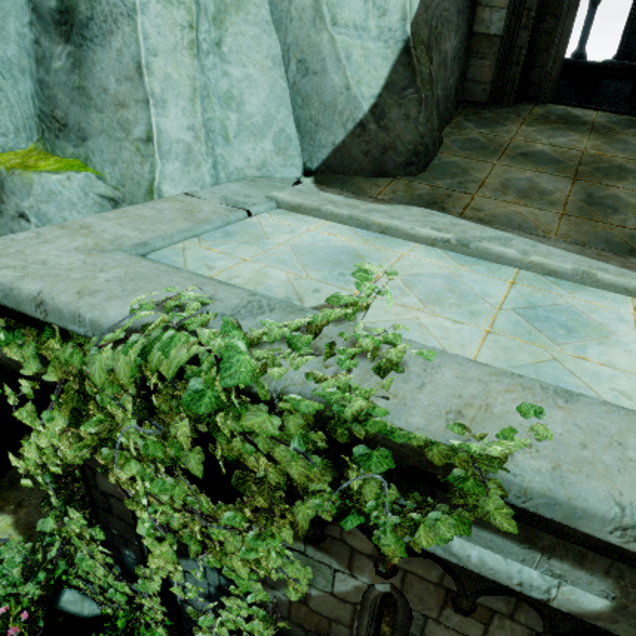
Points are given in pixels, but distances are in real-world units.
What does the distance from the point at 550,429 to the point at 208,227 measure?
3.29 m

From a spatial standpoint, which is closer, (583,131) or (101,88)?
(101,88)

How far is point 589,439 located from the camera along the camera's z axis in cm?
202

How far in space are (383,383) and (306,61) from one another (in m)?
4.44

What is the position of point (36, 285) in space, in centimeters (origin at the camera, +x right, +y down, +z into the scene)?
(-164, -18, 308)

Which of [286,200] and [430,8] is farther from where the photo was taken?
[430,8]

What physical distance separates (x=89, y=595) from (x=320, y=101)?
590 cm

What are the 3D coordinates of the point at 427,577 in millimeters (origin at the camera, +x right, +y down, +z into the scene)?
(705, 1661, 2850)

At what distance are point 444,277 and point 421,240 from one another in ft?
2.60

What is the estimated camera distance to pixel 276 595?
383 centimetres

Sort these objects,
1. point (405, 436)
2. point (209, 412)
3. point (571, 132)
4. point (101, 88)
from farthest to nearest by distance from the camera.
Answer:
1. point (571, 132)
2. point (101, 88)
3. point (209, 412)
4. point (405, 436)

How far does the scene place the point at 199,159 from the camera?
5351mm

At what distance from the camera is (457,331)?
3024mm

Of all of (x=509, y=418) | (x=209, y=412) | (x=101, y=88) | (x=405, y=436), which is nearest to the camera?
(x=405, y=436)

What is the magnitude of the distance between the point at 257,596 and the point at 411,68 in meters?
5.66

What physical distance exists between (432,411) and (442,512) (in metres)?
0.45

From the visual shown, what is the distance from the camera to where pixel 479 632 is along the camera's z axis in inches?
111

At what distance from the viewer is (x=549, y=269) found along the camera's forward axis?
3.99 m

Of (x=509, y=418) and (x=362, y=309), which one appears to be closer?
(x=509, y=418)

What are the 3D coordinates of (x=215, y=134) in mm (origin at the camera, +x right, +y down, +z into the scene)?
(-1066, -1977, 5524)

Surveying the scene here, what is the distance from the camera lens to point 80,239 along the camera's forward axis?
379cm

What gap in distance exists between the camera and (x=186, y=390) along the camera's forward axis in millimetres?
2281

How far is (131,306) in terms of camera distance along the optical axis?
108 inches
